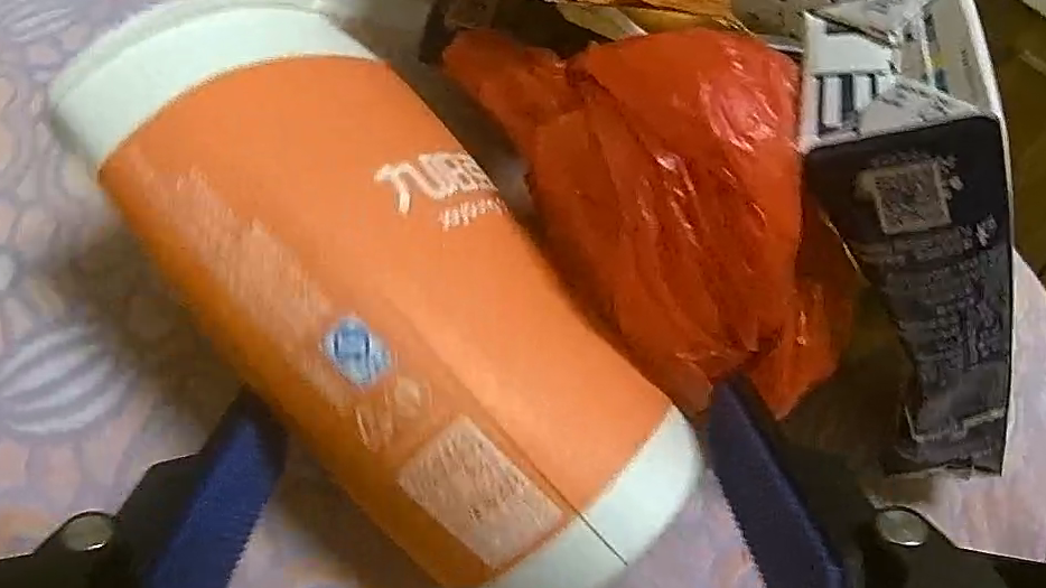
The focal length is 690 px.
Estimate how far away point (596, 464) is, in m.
0.092
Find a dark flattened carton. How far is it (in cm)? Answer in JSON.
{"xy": [925, 259], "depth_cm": 10.6}
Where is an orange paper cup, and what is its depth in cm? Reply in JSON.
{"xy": [377, 280], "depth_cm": 9.4}
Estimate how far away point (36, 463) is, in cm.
10.8
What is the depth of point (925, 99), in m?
0.096
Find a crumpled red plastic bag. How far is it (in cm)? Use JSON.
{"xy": [666, 189], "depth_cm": 10.4}
